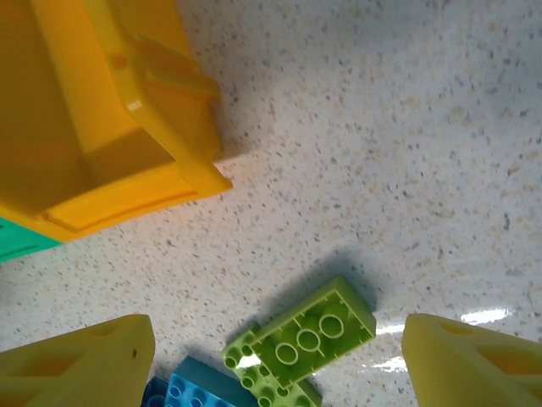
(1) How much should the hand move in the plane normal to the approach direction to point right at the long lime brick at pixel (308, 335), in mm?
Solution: 18 to the right / 71 down
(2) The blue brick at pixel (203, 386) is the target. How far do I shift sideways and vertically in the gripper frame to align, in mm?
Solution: 46 to the left / 126 down
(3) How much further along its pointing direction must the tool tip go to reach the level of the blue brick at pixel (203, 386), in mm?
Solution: 71
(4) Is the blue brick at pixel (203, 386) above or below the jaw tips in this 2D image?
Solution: below
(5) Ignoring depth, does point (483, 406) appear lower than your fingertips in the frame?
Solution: yes
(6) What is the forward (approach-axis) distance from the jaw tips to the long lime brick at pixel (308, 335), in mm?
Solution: 64
